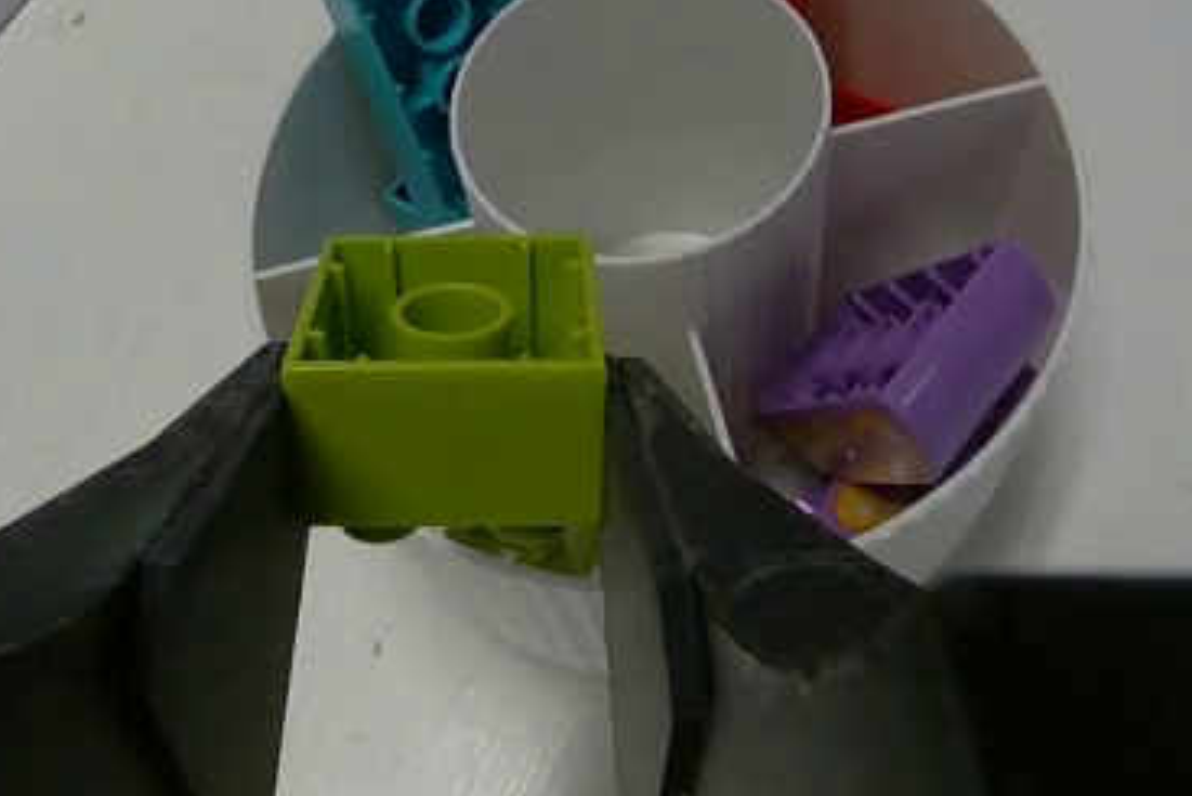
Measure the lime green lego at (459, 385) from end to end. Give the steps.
Real size ≈ 3.2 cm
Opposite edges: (284, 385), (605, 385)
Size in the image = 605 - 284 = 321 px
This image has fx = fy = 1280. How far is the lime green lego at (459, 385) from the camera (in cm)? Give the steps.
Distance = focal length × real size / size in the image = 1280 × 3.2 / 321 = 12.8 cm
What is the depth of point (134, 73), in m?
0.39
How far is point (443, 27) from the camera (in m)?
0.25
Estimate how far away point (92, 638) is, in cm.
7.0
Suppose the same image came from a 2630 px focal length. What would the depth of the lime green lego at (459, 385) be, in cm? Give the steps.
Distance = focal length × real size / size in the image = 2630 × 3.2 / 321 = 26.2 cm
